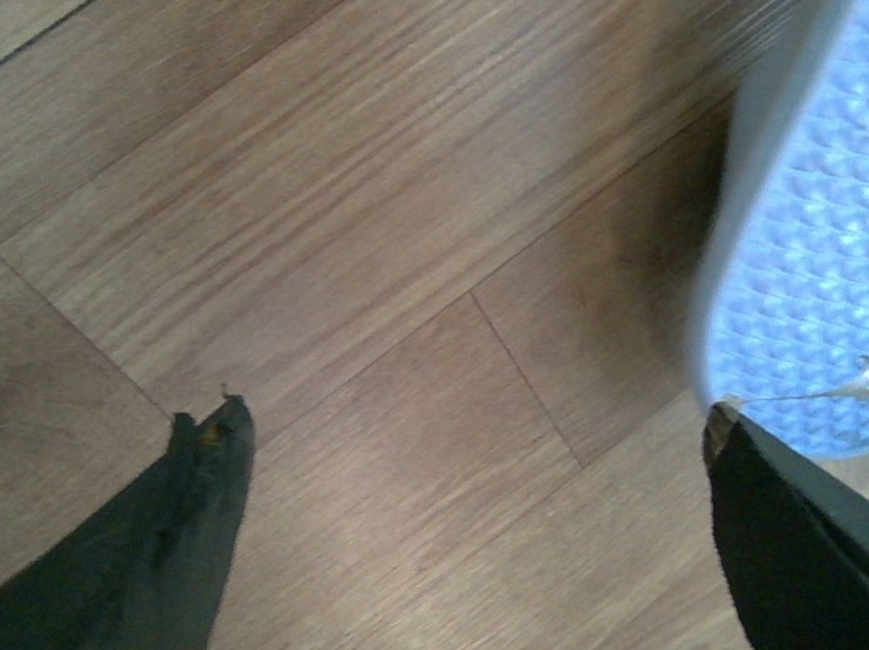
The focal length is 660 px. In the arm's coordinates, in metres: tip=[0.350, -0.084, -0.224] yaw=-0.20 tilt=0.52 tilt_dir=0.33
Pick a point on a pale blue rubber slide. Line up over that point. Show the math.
Pale blue rubber slide: at (816, 326)
Going straight down, the gripper lands at: (264, 253)
Offset right in the picture ≈ 0.167 m
Offset up in the picture ≈ -0.021 m
Picture right, in the arm's axes = (cos(yaw), sin(yaw)) = (cos(-0.20), sin(-0.20)) = (0.980, -0.199)
Picture up, in the arm's axes = (-sin(yaw), cos(yaw)) = (0.199, 0.980)
Move = offset right × picture right + offset up × picture up = 0.167 × (0.980, -0.199) + (-0.021) × (0.199, 0.980) = (0.159, -0.054) m
New position = tip + move = (0.350, -0.084) + (0.159, -0.054) = (0.509, -0.138) m
Distance to move = √(0.159² + (-0.054)²) = 0.168 m
Lined up already (within 0.02 m)? 0.168 ≥ 0.02, so no
